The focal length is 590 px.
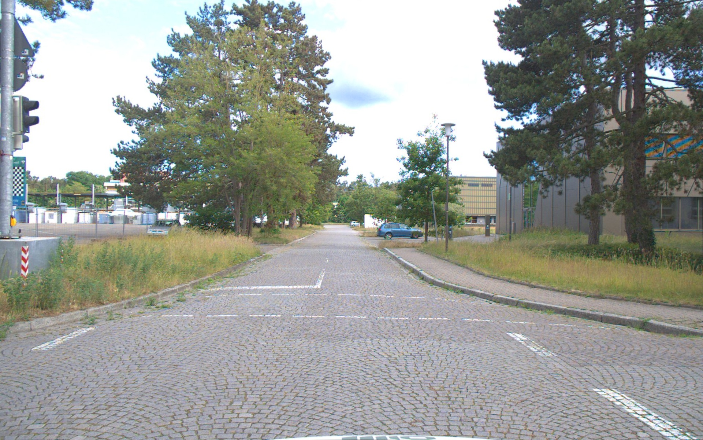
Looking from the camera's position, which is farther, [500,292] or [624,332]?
[500,292]

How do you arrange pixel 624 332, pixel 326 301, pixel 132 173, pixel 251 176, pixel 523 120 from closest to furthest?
pixel 624 332 < pixel 326 301 < pixel 523 120 < pixel 251 176 < pixel 132 173

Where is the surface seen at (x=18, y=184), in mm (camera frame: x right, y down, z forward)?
(-6012, -544, 10507)

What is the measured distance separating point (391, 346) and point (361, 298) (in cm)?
477

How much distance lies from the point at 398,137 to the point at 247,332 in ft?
97.7

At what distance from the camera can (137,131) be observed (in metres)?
48.2

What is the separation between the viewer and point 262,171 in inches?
1578

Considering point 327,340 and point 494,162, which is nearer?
point 327,340

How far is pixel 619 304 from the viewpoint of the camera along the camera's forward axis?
1180cm

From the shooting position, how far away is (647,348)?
25.3 ft

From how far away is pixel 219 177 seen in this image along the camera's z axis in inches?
1521

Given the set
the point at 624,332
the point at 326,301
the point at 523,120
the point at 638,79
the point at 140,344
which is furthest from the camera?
the point at 523,120

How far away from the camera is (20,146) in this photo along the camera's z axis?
35.1 feet

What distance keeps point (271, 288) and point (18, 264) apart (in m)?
5.47

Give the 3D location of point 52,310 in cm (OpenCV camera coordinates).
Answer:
(-457, 134, 889)

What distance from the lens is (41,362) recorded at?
6524mm

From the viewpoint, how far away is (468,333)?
852cm

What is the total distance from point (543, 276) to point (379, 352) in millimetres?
9118

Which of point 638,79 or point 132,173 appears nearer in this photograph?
point 638,79

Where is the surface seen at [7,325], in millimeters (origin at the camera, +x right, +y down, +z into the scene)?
(-4673, 1390, 7890)

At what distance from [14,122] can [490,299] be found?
10.2m

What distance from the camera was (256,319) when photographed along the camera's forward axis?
9379mm

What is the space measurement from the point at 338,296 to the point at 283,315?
242cm
